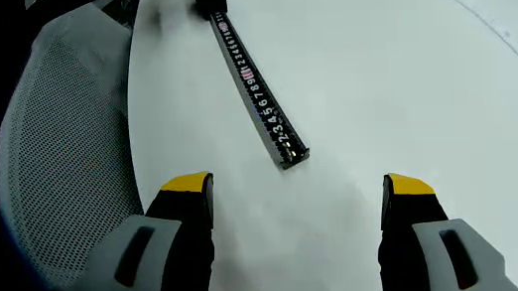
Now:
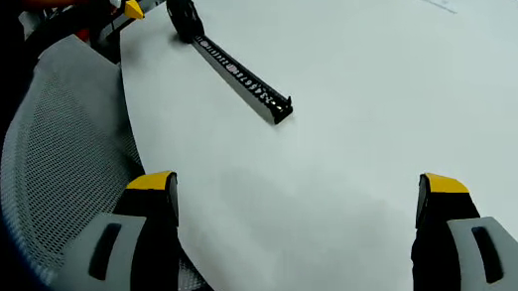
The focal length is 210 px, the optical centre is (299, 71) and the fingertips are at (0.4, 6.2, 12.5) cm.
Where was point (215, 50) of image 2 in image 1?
[232, 35]
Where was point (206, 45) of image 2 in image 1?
[224, 28]
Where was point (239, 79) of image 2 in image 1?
[245, 76]
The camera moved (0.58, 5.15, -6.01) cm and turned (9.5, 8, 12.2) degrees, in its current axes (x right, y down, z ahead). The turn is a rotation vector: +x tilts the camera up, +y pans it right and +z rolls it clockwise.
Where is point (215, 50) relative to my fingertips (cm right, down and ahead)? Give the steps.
In image 1: (232, 35)
Lens distortion: small
Corrected for the turn = (232, 35) rotated by (-9.5, -8, -12.2) degrees = (196, 88)
Disparity in y = 88 − 50 = 38 px
Pixels from centre = 88 − 71 = 17 px
Depth = (focal length × move down − pixels from centre × move ahead) / disparity = (210 × 5.15 − 17 × (-6.01)) / 38 = (1081.5 − (-102.17)) / 38 = 1183.67 / 38 = 31.1 cm
Right of the camera ≈ -13.0 cm
Down from the camera ≈ -3.3 cm
Offset = (right, down, depth) − fingertips = (-13.0, -3.3, 31.1) − (0.4, 6.2, 12.5) = (-13.4, -9.5, 18.6) cm
Between the fingers? no
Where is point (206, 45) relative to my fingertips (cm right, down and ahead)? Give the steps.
In image 1: (224, 28)
Lens distortion: small
Corrected for the turn = (224, 28) rotated by (-9.5, -8, -12.2) degrees = (186, 82)
Disparity in y = 82 − 45 = 37 px
Pixels from centre = 82 − 71 = 11 px
Depth = (focal length × move down − pixels from centre × move ahead) / disparity = (210 × 5.15 − 11 × (-6.01)) / 37 = (1081.5 − (-66.11)) / 37 = 1147.61 / 37 = 31.0 cm
Right of the camera ≈ -14.7 cm
Down from the camera ≈ -4.2 cm
Offset = (right, down, depth) − fingertips = (-14.7, -4.2, 31.0) − (0.4, 6.2, 12.5) = (-15.1, -10.4, 18.5) cm
Between the fingers? no
